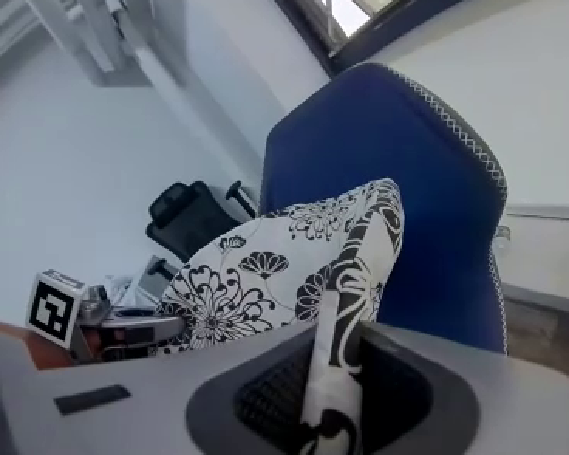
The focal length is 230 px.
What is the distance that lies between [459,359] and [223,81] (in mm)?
1276

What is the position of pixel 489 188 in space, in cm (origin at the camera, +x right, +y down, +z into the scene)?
(20.3, -3.6, 17.4)

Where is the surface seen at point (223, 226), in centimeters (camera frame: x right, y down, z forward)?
(-40.2, -0.2, 157.3)

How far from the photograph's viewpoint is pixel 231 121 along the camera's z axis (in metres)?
1.376

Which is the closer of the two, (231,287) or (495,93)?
(231,287)

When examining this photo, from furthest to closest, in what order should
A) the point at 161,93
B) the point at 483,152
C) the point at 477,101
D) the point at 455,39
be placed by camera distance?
the point at 161,93 → the point at 477,101 → the point at 455,39 → the point at 483,152

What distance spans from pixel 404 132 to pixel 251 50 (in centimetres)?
74.0

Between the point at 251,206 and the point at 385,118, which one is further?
the point at 251,206

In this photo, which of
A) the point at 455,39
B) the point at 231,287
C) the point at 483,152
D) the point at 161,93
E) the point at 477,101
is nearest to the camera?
the point at 483,152

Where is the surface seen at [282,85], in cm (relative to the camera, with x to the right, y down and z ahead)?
(-2.8, -50.3, 75.9)

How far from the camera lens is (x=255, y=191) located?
1387 mm

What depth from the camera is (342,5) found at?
72.4 cm

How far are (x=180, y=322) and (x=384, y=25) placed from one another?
0.854m

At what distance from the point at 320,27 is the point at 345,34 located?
127mm

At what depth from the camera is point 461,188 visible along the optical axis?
0.202 m

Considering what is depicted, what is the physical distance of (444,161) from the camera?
20.8 centimetres

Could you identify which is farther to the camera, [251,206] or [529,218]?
[251,206]

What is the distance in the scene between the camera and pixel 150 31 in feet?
3.883

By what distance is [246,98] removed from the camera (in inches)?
38.02

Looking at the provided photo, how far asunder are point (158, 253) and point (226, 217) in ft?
1.822

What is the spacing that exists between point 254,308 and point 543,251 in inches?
31.84

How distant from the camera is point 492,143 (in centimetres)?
53.4

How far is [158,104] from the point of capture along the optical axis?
148.2 cm
